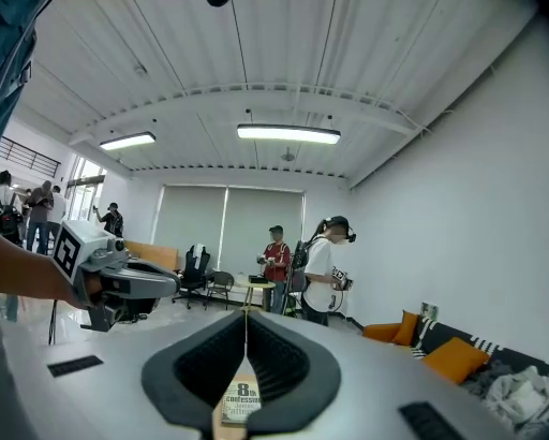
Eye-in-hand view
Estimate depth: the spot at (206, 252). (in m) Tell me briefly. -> Roughly 3.27 metres.
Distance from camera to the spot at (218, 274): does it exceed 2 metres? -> yes
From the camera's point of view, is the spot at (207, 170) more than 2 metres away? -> yes
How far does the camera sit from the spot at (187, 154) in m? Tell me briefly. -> 2.77 metres.
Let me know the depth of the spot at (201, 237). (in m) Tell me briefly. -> 3.33 metres, roughly.
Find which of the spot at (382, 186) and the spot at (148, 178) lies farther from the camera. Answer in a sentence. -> The farther one is the spot at (148, 178).
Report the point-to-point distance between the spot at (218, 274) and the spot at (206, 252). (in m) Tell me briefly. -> Somewhere around 0.61 metres.
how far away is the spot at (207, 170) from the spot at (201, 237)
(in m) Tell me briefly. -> About 1.54 metres.
